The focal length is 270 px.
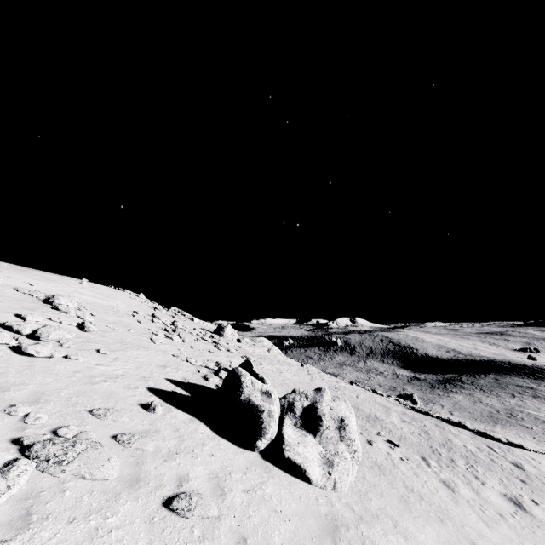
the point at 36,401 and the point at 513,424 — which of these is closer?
the point at 36,401

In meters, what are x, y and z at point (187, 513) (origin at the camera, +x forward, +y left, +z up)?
(6.27, 1.95, -5.54)

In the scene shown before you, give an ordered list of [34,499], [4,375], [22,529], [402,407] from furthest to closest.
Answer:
1. [402,407]
2. [4,375]
3. [34,499]
4. [22,529]

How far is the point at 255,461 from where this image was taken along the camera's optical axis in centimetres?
923

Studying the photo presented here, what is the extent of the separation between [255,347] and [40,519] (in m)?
37.2

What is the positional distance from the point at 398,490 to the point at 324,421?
3819 mm

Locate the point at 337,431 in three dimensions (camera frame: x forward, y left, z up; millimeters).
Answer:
(11109, -2656, -6475)

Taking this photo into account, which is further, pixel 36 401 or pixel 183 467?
pixel 36 401

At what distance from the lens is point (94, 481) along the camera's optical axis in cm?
632

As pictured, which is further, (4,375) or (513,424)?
(513,424)

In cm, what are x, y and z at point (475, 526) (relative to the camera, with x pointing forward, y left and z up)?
(988, -737, -922)

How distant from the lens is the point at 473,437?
66.8ft

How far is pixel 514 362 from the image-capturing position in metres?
76.6

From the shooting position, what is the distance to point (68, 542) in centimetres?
490

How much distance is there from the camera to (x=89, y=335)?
49.8ft

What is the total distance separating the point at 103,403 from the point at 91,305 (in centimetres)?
1562

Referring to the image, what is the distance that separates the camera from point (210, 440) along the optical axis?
9.59m

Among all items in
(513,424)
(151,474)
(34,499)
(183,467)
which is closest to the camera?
(34,499)

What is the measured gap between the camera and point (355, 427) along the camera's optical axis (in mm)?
11961

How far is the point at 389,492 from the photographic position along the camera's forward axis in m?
10.3

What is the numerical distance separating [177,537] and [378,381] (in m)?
76.4

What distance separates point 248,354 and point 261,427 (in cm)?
2260

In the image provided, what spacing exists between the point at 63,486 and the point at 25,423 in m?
2.54
